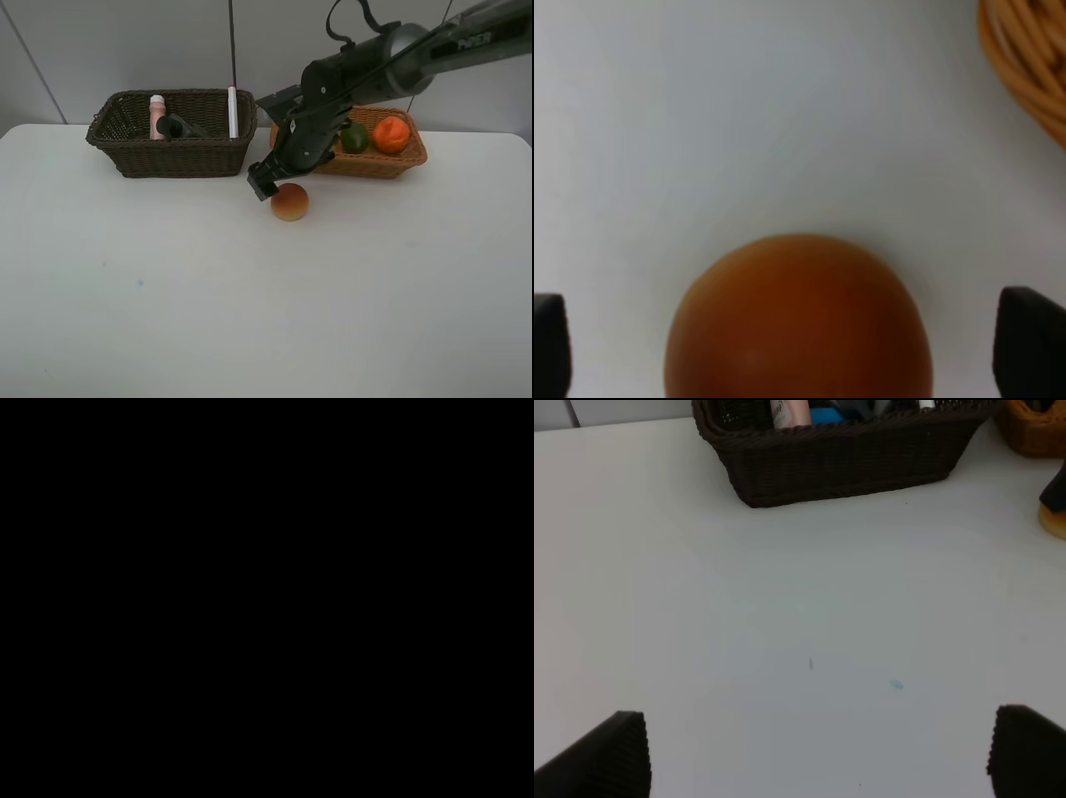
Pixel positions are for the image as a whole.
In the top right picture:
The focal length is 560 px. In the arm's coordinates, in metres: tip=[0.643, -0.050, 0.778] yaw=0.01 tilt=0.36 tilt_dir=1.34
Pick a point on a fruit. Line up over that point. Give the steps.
Fruit: at (798, 318)
Going straight down, the gripper lands at: (770, 288)
Error right in the picture ≈ 0.007 m
Error up in the picture ≈ -0.007 m
Picture right, in the arm's axes = (cos(yaw), sin(yaw)) = (cos(0.01), sin(0.01)) = (1.000, 0.010)
Picture up, in the arm's axes = (-sin(yaw), cos(yaw)) = (-0.010, 1.000)
Move = error right * picture right + error up * picture up = 0.007 * (1.000, 0.010) + (-0.007) * (-0.010, 1.000) = (0.007, -0.007) m
New position = tip + move = (0.643, -0.050) + (0.007, -0.007) = (0.650, -0.057) m
Length of the move = sqrt(0.007^2 + (-0.007)^2) = 0.010 m
Lined up before the move (within 0.02 m)? 0.010 < 0.02, so yes
